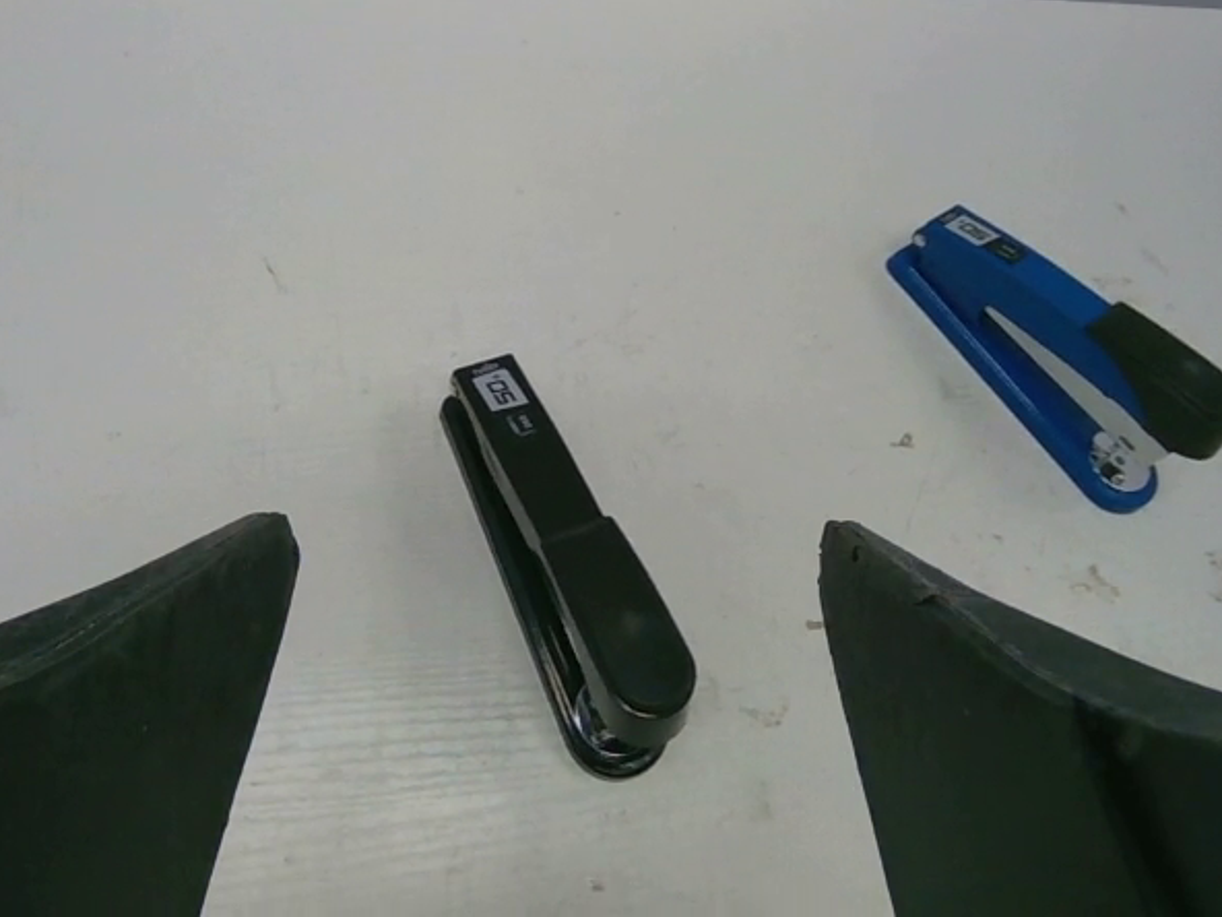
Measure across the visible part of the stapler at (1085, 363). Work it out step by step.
True span ~ 13.4 cm
Edges: (940, 218), (1174, 451)
Span in the image = sqrt((1174 - 940)**2 + (451 - 218)**2) = 330 px
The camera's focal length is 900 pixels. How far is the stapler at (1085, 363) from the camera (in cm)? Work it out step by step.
Distance = focal length * true span / span in the image = 900 * 13.4 / 330 = 36.5 cm
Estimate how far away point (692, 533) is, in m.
0.347
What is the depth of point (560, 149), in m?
0.418
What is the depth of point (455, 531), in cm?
33.2
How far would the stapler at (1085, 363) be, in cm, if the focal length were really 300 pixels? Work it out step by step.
Distance = focal length * true span / span in the image = 300 * 13.4 / 330 = 12.2 cm
